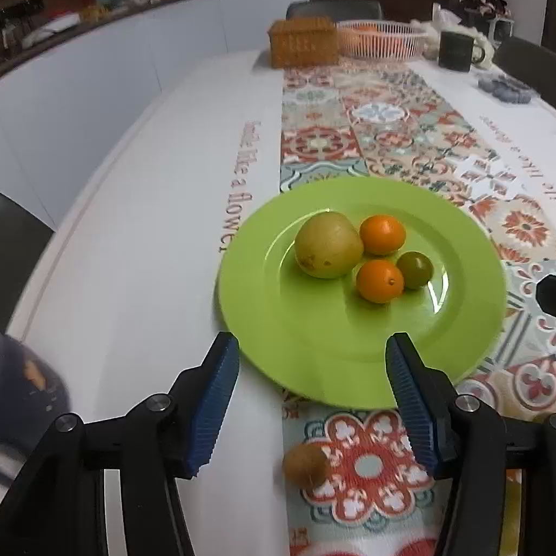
When you look at this picture and think about how far things are from the camera, which would you say is nearer, the basket at (299, 40) or the green plate?
1. the green plate 2. the basket
1.

I'd like to know the width of the orange at (380, 279).
1. 31 millimeters 2. 17 millimeters
1.

In terms of distance to the camera, which is greater: the tiled runner or the orange at (380, 279)?
1. the orange 2. the tiled runner
1.

